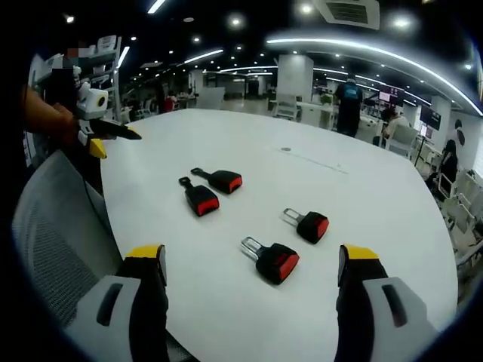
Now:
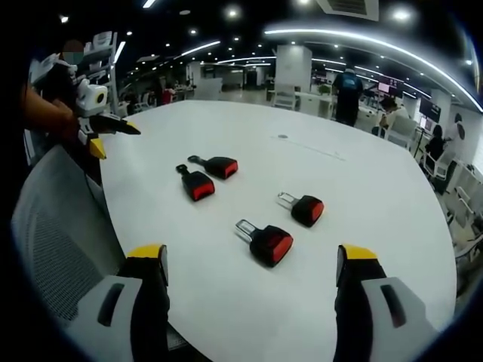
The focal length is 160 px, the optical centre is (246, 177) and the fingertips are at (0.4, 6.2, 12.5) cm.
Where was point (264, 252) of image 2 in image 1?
[270, 270]
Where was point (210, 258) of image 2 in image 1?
[215, 275]
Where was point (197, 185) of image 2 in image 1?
[201, 200]
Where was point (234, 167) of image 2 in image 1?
[238, 181]
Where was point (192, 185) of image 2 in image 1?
[196, 199]
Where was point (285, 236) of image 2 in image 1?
[291, 254]
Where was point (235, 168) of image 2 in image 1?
[240, 183]
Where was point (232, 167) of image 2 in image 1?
[237, 182]
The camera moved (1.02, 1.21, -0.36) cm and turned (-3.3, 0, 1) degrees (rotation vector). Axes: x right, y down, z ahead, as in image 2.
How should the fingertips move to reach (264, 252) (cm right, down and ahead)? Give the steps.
In image 1: (270, 270)
Lens distortion: too large to triangulate
Depth ≈ 19.1 cm
Right of the camera ≈ 2.3 cm
Down from the camera ≈ 9.8 cm
Offset = (right, down, depth) - fingertips = (2.3, 9.8, 19.1) - (0.4, 6.2, 12.5) = (1.9, 3.6, 6.6) cm
Would closing now pinch that exact spot? no
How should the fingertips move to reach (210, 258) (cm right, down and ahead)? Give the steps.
In image 1: (215, 275)
Lens distortion: too large to triangulate
Depth ≈ 20.3 cm
Right of the camera ≈ -5.2 cm
Down from the camera ≈ 11.5 cm
Offset = (right, down, depth) - fingertips = (-5.2, 11.5, 20.3) - (0.4, 6.2, 12.5) = (-5.6, 5.3, 7.8) cm
Would closing now pinch that exact spot? no
